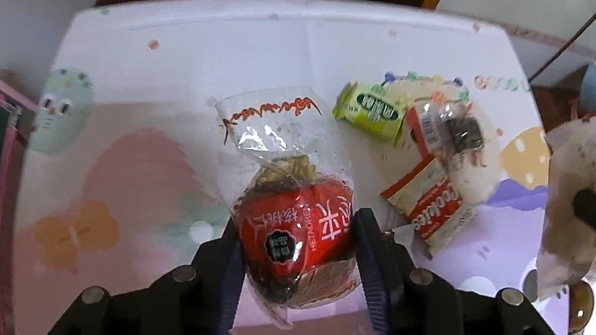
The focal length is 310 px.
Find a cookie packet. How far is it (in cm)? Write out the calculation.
Location: (284, 168)
Opposite edges: (234, 220), (352, 182)
Span in the image = √((352 - 234)² + (220 - 182)²) = 124 px
True span ≈ 4.3 cm
Distance = focal length · true span / span in the image = 310 · 4.3 / 124 = 10.8 cm
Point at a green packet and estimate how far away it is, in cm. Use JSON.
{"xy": [363, 106], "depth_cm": 30.4}
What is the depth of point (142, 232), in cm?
25.5
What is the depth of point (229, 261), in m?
0.084
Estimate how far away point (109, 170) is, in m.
0.274
